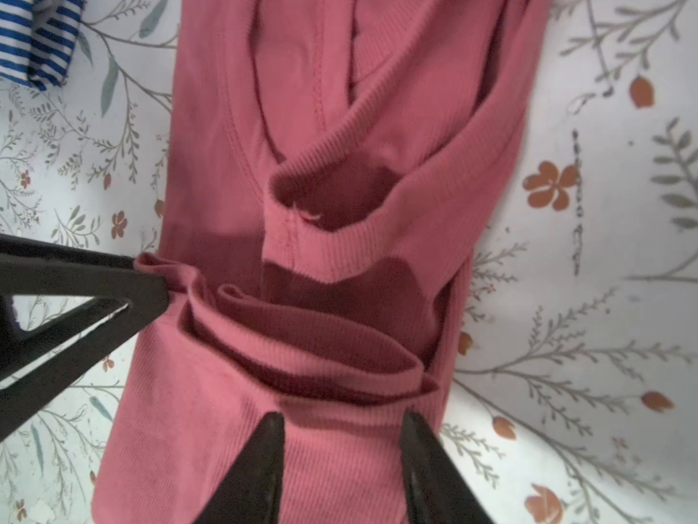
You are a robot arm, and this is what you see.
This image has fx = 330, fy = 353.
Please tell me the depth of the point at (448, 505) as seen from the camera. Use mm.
approx. 64 millimeters
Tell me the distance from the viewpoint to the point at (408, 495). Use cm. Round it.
approx. 9 centimeters
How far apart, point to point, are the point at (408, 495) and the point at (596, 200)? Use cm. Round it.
approx. 10 centimeters
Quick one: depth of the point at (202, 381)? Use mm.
approx. 139 millimeters
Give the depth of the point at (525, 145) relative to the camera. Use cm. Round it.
approx. 12 centimeters
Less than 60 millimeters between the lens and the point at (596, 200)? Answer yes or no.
no
